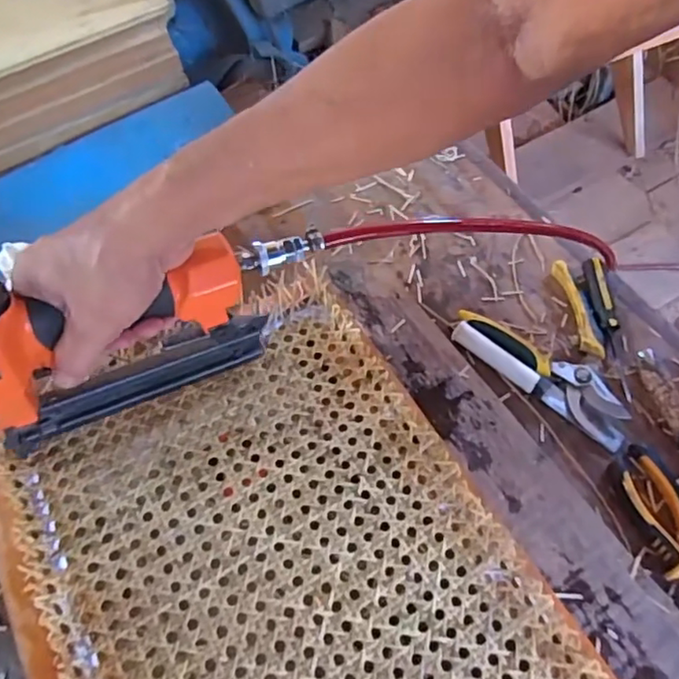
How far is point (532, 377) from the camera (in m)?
0.60
